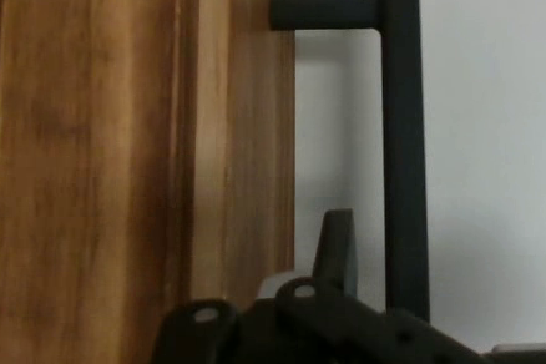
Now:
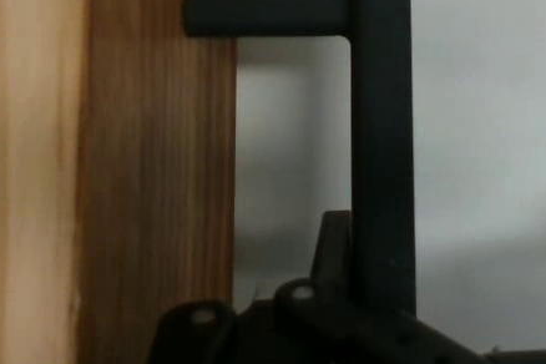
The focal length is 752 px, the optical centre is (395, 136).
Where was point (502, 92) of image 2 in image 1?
out of view
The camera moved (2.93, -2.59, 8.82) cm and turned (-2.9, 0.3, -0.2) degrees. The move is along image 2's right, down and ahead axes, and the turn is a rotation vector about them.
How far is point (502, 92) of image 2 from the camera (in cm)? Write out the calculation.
Match in image 1: out of view, so can't triangulate
Estimated depth ≈ 22.0 cm
